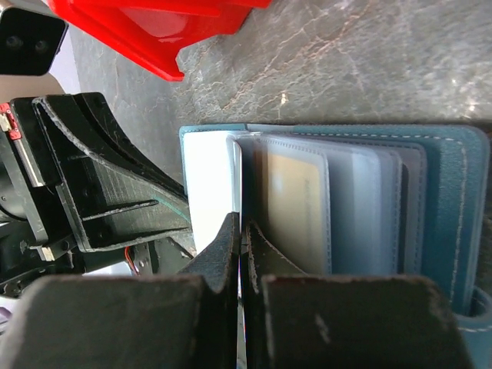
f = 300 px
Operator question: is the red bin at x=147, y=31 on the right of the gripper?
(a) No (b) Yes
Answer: a
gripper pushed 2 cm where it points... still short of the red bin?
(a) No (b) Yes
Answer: b
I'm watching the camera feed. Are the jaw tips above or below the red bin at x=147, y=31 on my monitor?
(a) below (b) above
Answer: a
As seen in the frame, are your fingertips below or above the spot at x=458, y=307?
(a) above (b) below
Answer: a
